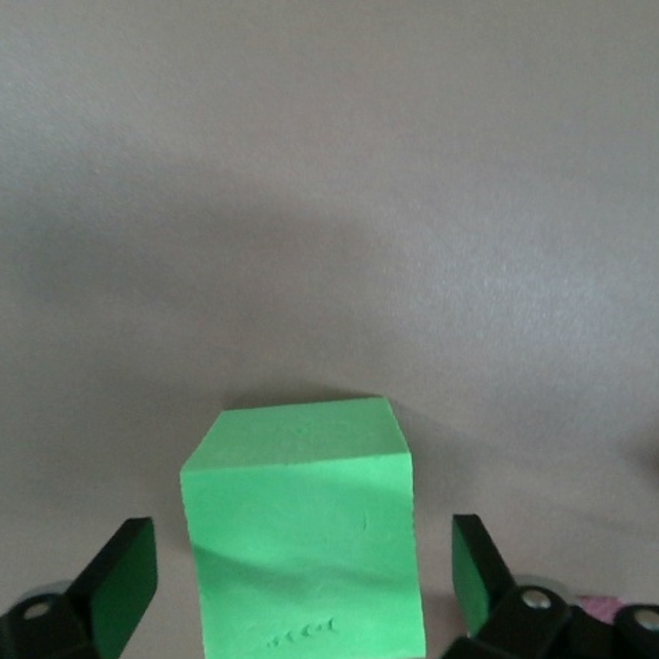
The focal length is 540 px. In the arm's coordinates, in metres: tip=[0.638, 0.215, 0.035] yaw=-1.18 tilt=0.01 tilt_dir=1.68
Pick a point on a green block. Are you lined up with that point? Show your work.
Green block: pixel (297, 491)
Spot straight below the gripper: (303, 528)
Error right in the image ≈ 0.000 m
Error up in the image ≈ 0.021 m
Image right, in the arm's axes = (cos(yaw), sin(yaw)) = (cos(-1.18), sin(-1.18)) = (0.381, -0.925)
Image up, in the arm's axes = (-sin(yaw), cos(yaw)) = (0.925, 0.381)
Move = error right × image right + error up × image up = 0.000 × (0.381, -0.925) + 0.021 × (0.925, 0.381) = (0.019, 0.008) m
Target = tip + move = (0.638, 0.215) + (0.019, 0.008) = (0.657, 0.223) m
Distance to move = √(0.019² + 0.008²) = 0.021 m
Lined up (within 0.02 m)? 0.021 ≥ 0.02, so no
